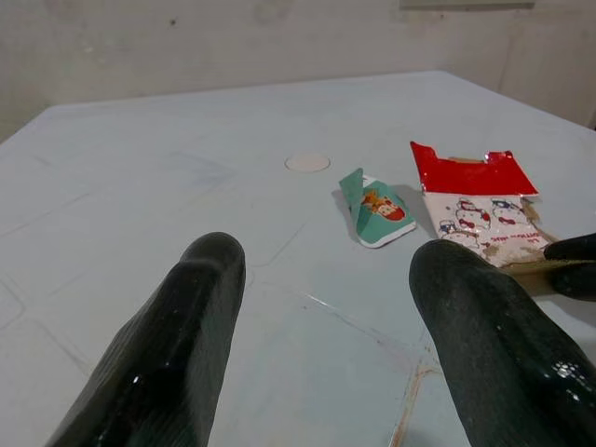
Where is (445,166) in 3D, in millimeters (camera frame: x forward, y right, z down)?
(346, 132, -51)

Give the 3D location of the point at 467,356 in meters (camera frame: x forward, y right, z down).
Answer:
(0.076, 0.033, 0.027)

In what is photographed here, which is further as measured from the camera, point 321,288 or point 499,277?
point 321,288

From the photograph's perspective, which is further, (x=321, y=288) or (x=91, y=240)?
(x=91, y=240)

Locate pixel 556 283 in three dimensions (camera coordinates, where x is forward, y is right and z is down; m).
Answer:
(0.241, 0.163, 0.039)

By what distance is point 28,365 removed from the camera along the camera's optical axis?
8.25 inches

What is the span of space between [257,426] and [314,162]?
0.300 m

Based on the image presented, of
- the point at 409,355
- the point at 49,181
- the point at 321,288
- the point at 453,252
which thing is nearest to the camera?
the point at 453,252

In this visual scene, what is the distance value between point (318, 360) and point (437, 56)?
2.796 ft

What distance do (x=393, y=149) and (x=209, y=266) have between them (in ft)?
1.330

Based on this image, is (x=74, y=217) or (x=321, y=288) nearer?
(x=321, y=288)

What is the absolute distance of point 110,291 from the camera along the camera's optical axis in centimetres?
25.9

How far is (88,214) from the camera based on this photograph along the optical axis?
13.79 inches

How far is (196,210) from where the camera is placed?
348 mm

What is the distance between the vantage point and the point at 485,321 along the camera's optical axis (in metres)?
0.069

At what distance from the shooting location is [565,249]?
0.795 feet

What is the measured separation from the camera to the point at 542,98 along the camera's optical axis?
92.1cm

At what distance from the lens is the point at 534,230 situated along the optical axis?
11.51 inches

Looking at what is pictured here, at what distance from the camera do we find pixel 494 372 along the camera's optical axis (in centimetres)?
6.6

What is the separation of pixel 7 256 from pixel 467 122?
55.0 centimetres

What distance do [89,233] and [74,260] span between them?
0.125ft

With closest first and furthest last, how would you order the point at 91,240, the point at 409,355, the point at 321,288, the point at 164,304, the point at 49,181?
1. the point at 164,304
2. the point at 409,355
3. the point at 321,288
4. the point at 91,240
5. the point at 49,181

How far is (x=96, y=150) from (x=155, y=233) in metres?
0.249
